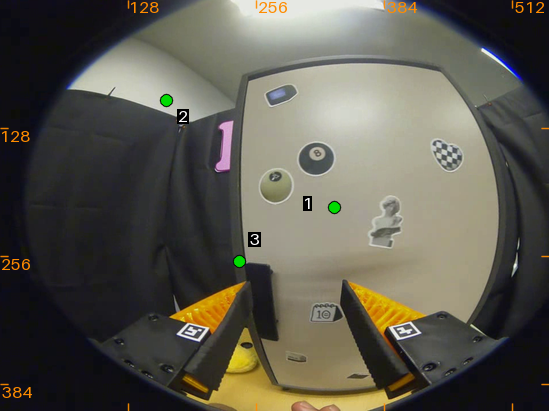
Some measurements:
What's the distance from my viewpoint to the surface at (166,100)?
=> approx. 109 centimetres
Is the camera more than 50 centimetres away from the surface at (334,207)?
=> no
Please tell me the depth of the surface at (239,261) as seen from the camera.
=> approx. 25 centimetres
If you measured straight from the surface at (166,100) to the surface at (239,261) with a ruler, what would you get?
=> approx. 163 centimetres
